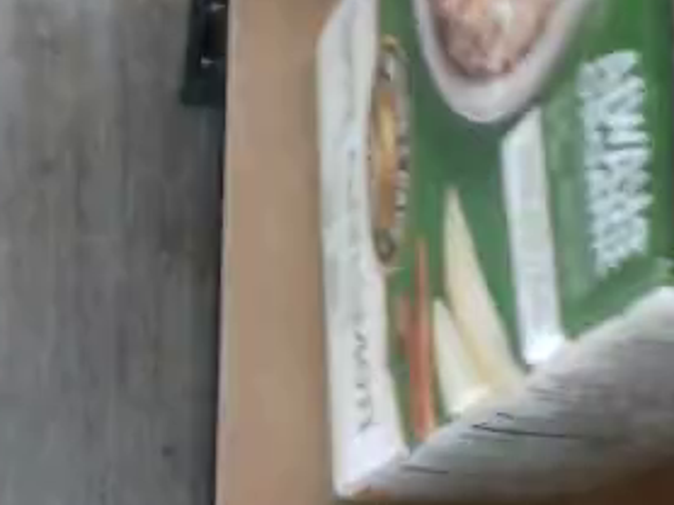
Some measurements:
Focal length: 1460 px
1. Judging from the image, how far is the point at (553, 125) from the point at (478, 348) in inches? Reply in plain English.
Around 1.9 inches.
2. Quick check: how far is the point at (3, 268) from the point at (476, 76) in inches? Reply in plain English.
~9.7 inches
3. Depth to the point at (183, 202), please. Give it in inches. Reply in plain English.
The camera is 18.9 inches from the point at (183, 202).
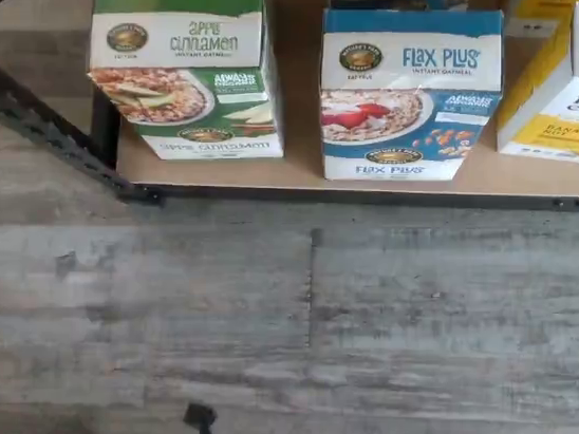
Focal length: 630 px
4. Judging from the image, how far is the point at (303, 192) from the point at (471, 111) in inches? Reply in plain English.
Around 9.5 inches.
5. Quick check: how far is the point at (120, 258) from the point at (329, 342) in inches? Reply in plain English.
~10.0 inches
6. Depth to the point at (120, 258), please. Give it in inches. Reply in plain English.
The camera is 28.6 inches from the point at (120, 258).
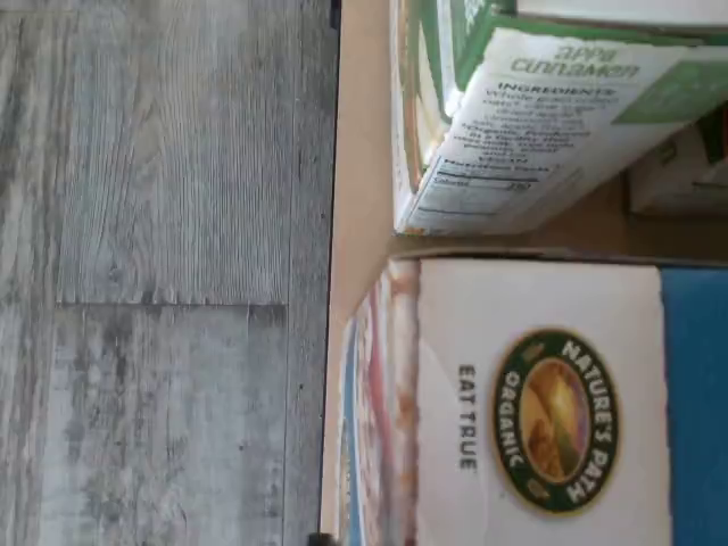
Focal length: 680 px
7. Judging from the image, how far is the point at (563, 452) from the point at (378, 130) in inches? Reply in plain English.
Around 9.5 inches.
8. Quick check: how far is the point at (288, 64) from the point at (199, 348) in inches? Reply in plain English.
~7.0 inches
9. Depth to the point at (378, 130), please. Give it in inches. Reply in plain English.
The camera is 13.0 inches from the point at (378, 130).
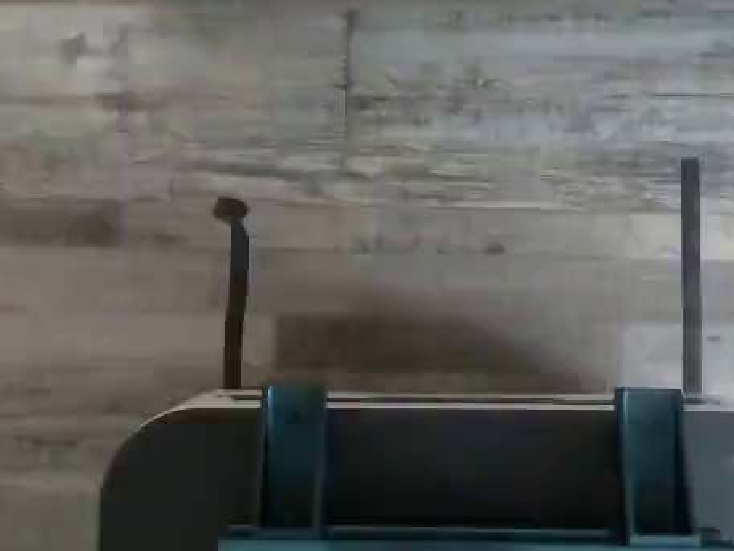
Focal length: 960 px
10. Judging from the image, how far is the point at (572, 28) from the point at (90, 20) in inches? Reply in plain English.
Around 19.4 inches.
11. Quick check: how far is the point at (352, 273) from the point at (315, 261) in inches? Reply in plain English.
~1.6 inches
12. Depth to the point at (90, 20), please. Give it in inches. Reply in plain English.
The camera is 39.6 inches from the point at (90, 20).
